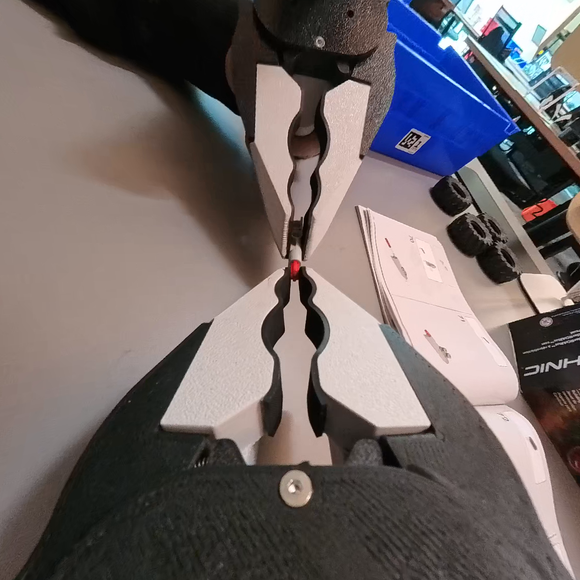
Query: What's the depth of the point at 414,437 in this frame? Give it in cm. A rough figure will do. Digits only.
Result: 6
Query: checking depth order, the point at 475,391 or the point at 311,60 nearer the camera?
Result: point at 311,60
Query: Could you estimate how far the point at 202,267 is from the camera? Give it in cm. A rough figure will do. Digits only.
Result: 17
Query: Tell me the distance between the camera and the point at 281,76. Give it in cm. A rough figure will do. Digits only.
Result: 15
